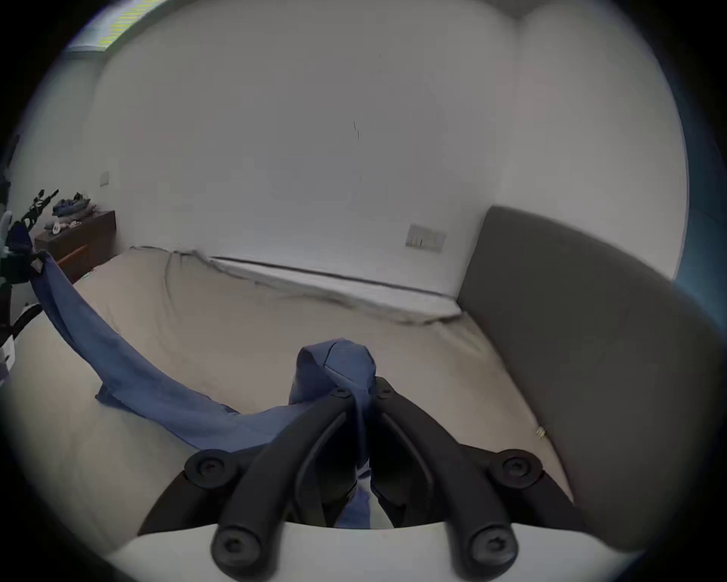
When the point at (394, 420) and the point at (419, 276) are compared by camera distance, the farther is the point at (419, 276).
From where the picture was taken, the point at (241, 246) is about 0.909 m away.
In camera coordinates, the point at (368, 125) has a depth of 0.677 m.
The camera's distance to the point at (187, 192) comes out to 0.756 m.
The scene depth at the point at (490, 351) is 0.667 m.
